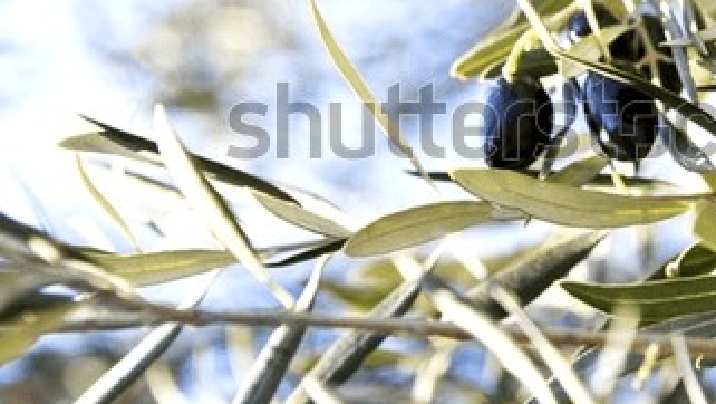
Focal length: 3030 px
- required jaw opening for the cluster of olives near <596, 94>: 5 cm
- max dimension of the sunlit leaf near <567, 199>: 5 cm
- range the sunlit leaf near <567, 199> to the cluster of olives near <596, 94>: 5 cm
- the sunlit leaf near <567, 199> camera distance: 65 cm
